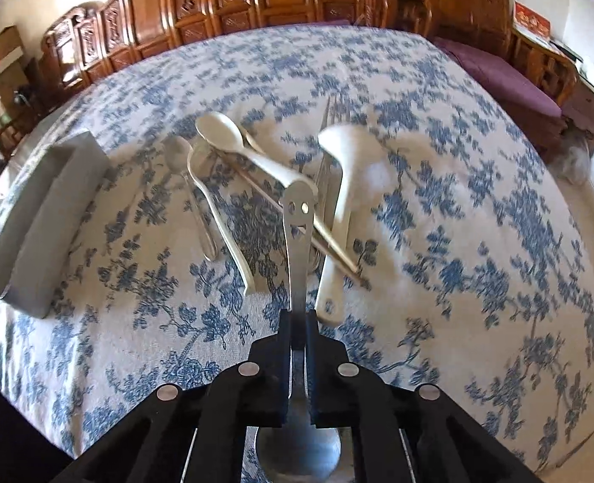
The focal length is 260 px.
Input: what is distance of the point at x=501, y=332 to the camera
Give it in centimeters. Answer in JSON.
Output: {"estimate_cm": 12.1}
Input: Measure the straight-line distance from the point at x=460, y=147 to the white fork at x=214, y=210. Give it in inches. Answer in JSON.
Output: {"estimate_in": 9.2}
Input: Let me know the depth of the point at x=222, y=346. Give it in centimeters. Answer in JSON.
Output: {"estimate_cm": 13.6}
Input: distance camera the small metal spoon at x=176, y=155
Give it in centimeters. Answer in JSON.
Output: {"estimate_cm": 23.2}
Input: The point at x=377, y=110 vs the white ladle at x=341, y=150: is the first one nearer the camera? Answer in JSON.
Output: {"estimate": false}
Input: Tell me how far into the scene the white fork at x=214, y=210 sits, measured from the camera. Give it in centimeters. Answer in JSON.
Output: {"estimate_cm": 18.2}
